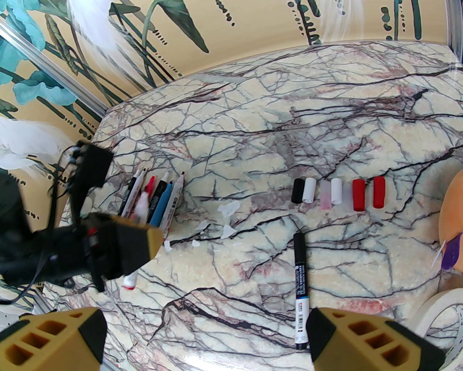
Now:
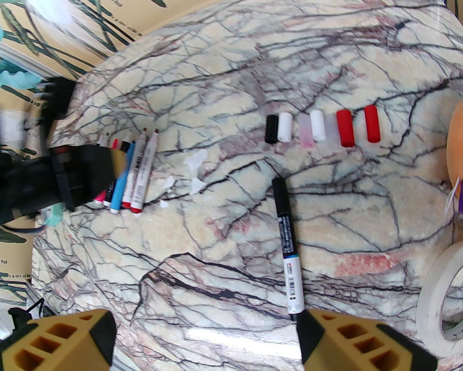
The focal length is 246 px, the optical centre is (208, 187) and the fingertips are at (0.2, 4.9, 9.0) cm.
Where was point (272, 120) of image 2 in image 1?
[299, 183]
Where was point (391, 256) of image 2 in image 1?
[383, 302]
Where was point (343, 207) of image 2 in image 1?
[349, 261]
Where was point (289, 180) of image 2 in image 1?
[307, 235]
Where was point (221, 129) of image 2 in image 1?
[254, 185]
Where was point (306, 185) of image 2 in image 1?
[321, 241]
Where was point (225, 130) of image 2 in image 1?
[257, 186]
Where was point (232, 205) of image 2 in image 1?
[257, 251]
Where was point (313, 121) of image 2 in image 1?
[333, 187]
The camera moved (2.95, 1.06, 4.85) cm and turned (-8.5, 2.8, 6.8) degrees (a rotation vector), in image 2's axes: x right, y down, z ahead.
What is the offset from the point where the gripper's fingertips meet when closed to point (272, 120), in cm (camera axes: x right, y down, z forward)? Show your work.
In image 1: (299, 183)
Lens distortion: too large to triangulate
Estimated depth ≈ 26.0 cm
Right of the camera ≈ 7.2 cm
Down from the camera ≈ -7.5 cm
Offset = (right, down, depth) - fingertips = (7.2, -7.5, 26.0) - (0.2, 4.9, 9.0) = (7.0, -12.4, 17.0) cm
Between the fingers? no
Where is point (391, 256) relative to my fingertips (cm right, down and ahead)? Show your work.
In image 1: (383, 302)
Lens distortion: too large to triangulate
Estimated depth ≈ 17.1 cm
Right of the camera ≈ 17.3 cm
Down from the camera ≈ 6.5 cm
Offset = (right, down, depth) - fingertips = (17.3, 6.5, 17.1) - (0.2, 4.9, 9.0) = (17.1, 1.6, 8.1) cm
Between the fingers? no
